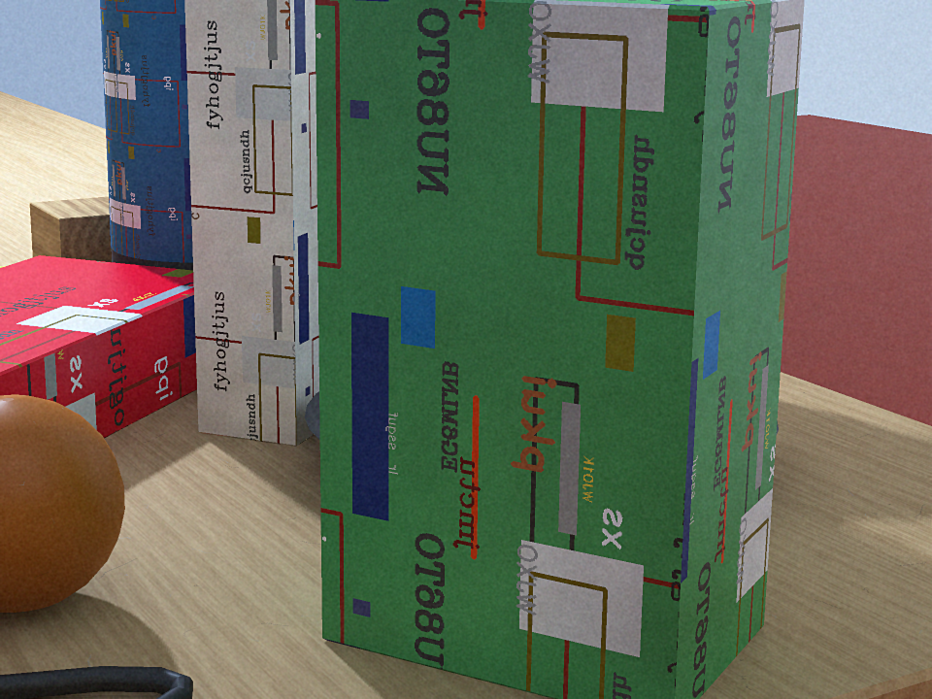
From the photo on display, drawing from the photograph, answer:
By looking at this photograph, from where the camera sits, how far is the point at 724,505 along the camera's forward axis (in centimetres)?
38.3

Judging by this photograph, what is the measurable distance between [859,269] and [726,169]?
11.540 ft

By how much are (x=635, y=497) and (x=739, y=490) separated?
4.0cm

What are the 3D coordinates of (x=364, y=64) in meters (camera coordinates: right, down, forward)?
(-0.023, -0.065, 0.372)

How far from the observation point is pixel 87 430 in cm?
42.4

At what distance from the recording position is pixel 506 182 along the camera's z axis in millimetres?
361

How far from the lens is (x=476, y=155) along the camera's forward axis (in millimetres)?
363

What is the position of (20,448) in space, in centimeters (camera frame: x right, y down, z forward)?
(-11.1, 2.5, 40.6)

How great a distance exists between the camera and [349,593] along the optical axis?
0.408m

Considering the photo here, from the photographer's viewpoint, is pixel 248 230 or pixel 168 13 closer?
pixel 248 230

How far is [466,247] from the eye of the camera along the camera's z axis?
0.370m

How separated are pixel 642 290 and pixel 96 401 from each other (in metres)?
0.271

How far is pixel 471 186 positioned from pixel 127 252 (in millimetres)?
341

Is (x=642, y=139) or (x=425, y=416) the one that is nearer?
(x=642, y=139)

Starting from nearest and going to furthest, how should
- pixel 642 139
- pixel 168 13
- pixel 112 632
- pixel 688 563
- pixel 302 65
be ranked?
pixel 642 139
pixel 688 563
pixel 112 632
pixel 302 65
pixel 168 13

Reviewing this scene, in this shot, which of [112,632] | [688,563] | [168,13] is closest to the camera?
[688,563]

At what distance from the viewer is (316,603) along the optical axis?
438 millimetres

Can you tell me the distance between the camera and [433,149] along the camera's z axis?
368 millimetres

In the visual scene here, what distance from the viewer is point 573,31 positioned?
1.133ft

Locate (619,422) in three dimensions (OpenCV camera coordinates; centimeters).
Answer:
(3.4, 1.6, 36.1)

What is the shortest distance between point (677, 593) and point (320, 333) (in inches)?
4.15

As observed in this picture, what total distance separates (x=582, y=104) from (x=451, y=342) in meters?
0.065

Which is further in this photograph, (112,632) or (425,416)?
(112,632)
